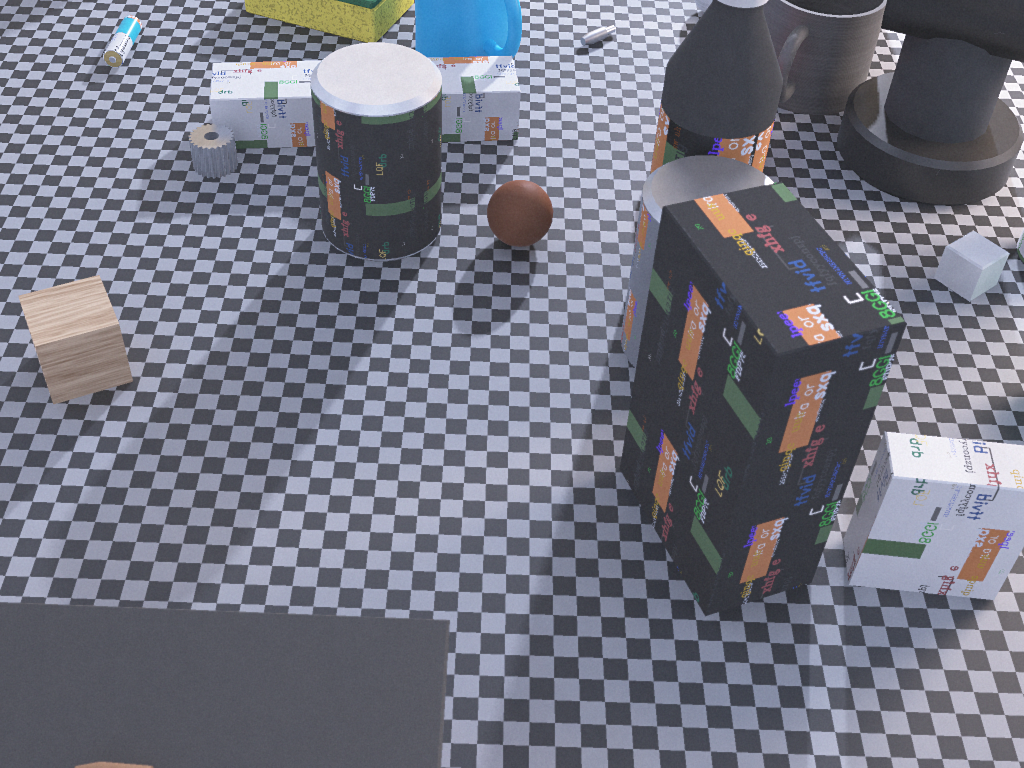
Along the camera's viewing axis, the box @ (938, 517) is 55.4 centimeters out.
The distance from the camera to the gear @ (213, 150) comes out to 78.8 centimeters.
The camera is separated from the ball @ (520, 213) by 73.6 centimeters.
The image puts the battery @ (122, 41) at a depth of 88.9 centimeters.
Looking at the spot at pixel (514, 135) and the spot at pixel (81, 609), the one further back is the spot at pixel (514, 135).
The depth of the spot at pixel (746, 183) is 63.6 centimeters.
